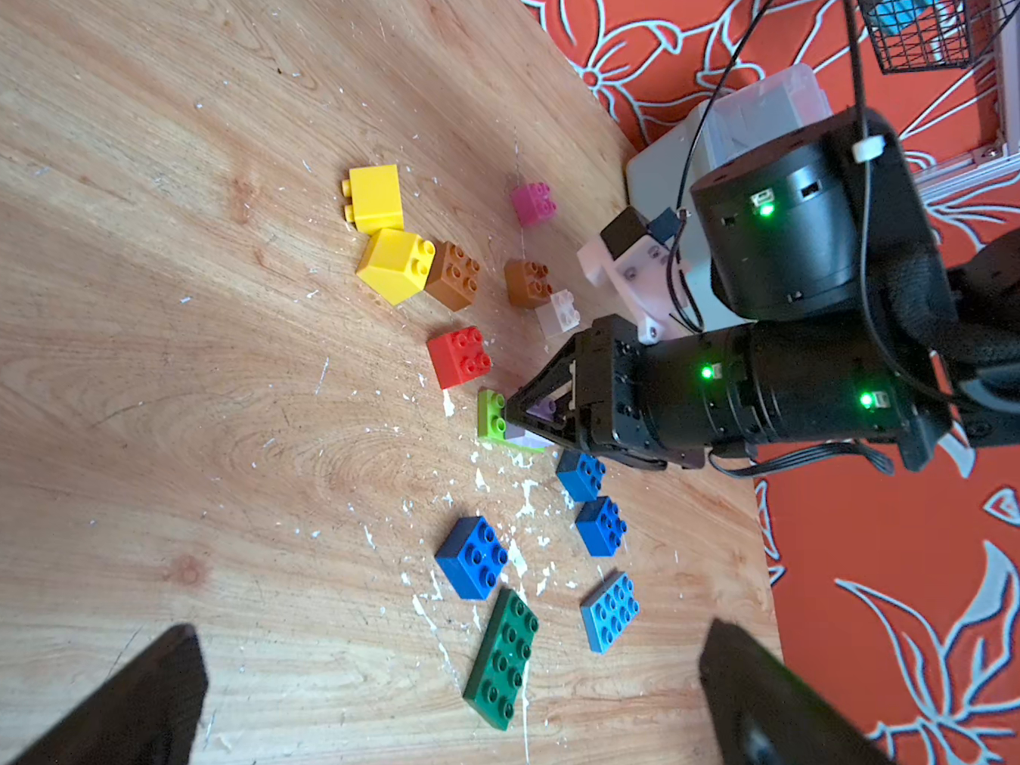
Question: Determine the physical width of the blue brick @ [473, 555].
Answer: about 3.9 centimetres

